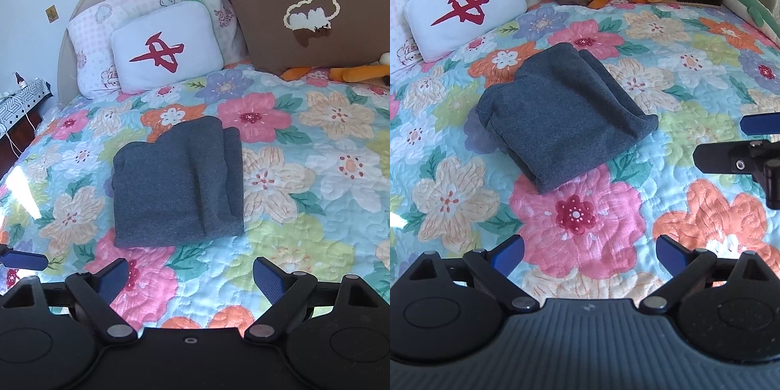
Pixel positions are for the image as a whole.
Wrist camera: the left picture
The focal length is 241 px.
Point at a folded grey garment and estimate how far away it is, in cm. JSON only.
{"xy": [177, 184], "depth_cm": 35.4}
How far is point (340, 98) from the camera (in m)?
0.41
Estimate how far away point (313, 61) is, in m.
0.46
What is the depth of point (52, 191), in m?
0.49
